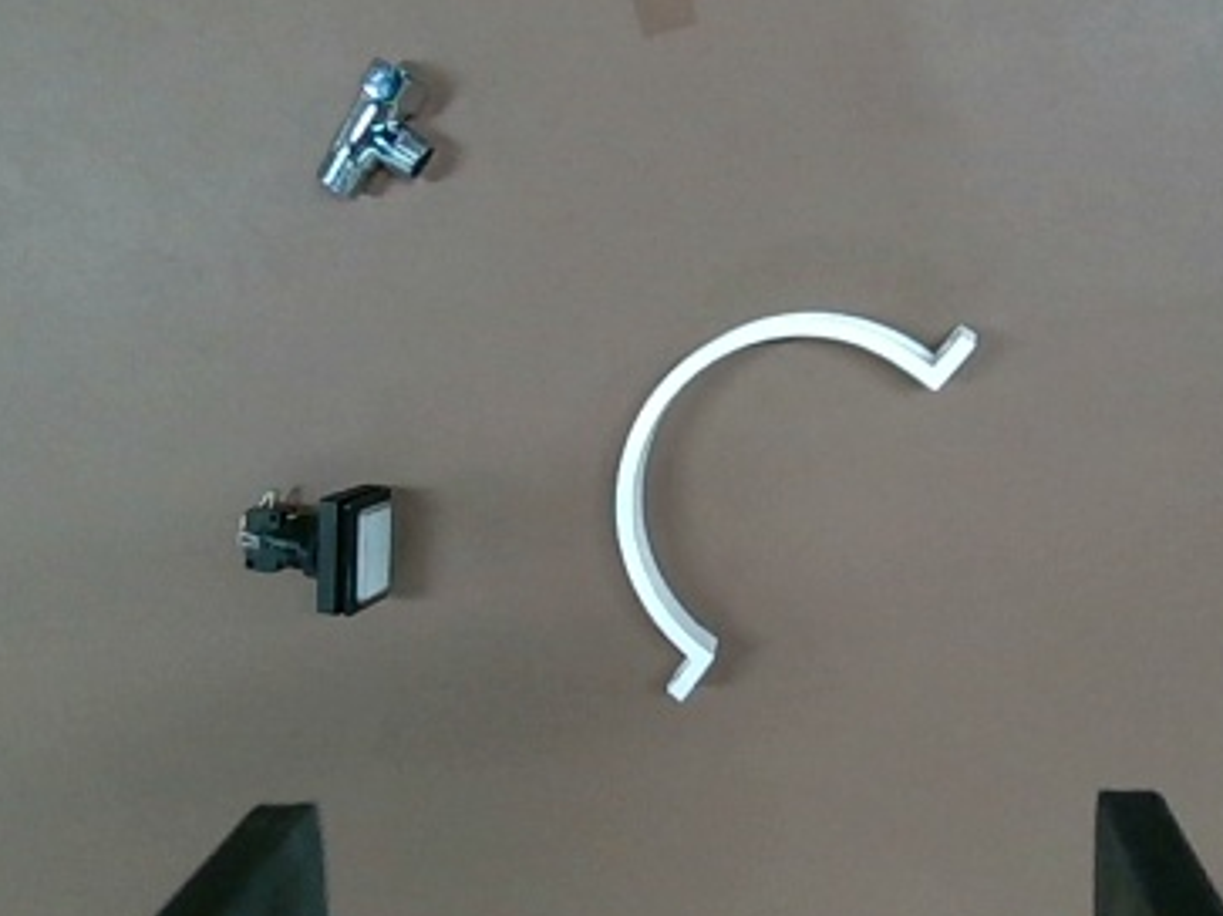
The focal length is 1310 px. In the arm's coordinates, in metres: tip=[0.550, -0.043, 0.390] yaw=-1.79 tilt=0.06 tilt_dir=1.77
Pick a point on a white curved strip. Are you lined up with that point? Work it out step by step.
White curved strip: pixel (806, 324)
Spot straight below the gripper: (824, 374)
Error right in the image ≈ -0.006 m
Error up in the image ≈ 0.023 m
Image right, in the arm's axes = (cos(yaw), sin(yaw)) = (cos(-1.79), sin(-1.79)) = (-0.217, -0.976)
Image up, in the arm's axes = (-sin(yaw), cos(yaw)) = (0.976, -0.217)
Move = error right × image right + error up × image up = -0.006 × (-0.217, -0.976) + 0.023 × (0.976, -0.217) = (0.024, 0.001) m
New position = tip + move = (0.550, -0.043) + (0.024, 0.001) = (0.574, -0.042) m
Distance to move = √(0.024² + 0.001²) = 0.024 m
Lined up (within 0.02 m)? 0.024 ≥ 0.02, so no
